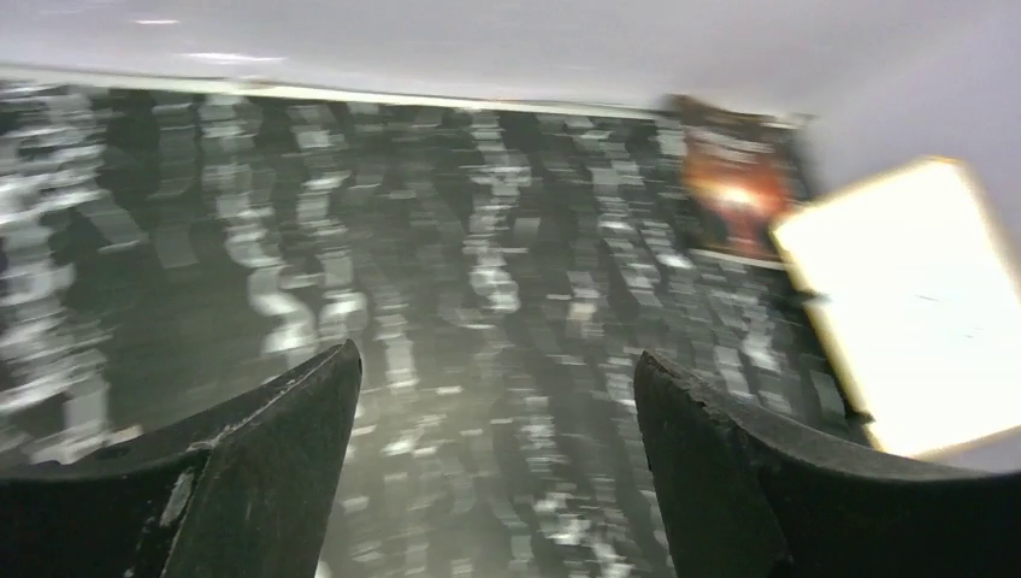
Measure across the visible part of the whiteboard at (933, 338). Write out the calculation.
Actual span ≈ 30.1 cm
Edges: (863, 183), (980, 440)
Apparent span = √((980 − 863)² + (440 − 183)²) = 282 px
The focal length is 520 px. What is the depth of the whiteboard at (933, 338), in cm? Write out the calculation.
Depth = focal length × actual span ÷ apparent span = 520 × 30.1 ÷ 282 = 55.5 cm
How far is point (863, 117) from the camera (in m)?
0.713
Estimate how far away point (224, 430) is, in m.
0.085
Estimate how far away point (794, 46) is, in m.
0.570
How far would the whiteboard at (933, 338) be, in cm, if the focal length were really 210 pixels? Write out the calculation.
Depth = focal length × actual span ÷ apparent span = 210 × 30.1 ÷ 282 = 22.4 cm
